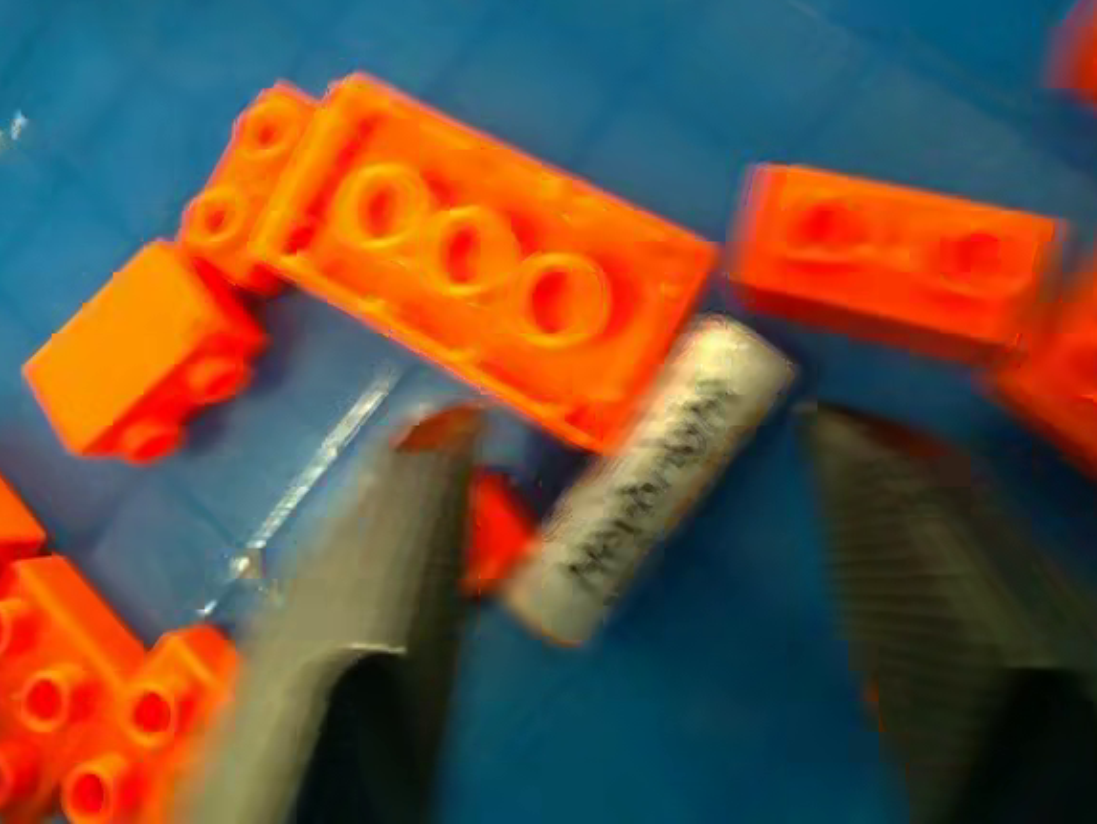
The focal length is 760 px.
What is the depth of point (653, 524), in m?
0.105
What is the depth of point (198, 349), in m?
0.123
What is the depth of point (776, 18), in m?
0.121
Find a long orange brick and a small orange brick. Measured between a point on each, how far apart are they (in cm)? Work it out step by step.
Long orange brick: pixel (475, 276), depth: about 11.3 cm
Small orange brick: pixel (119, 355), depth: about 12.6 cm
Difference in the image plane: about 6.2 cm
Depth difference = 12.6 - 11.3 = 1.3 cm
Straight-line distance = sqrt(difference in the image plane^2 + depth difference^2) = sqrt(6.2^2 + 1.3^2) = 6.3 cm
